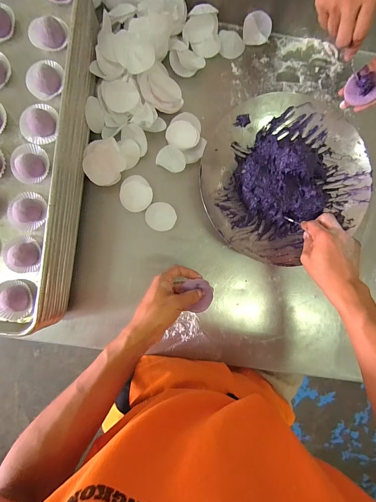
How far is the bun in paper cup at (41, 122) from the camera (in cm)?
38.1
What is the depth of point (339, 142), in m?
0.44
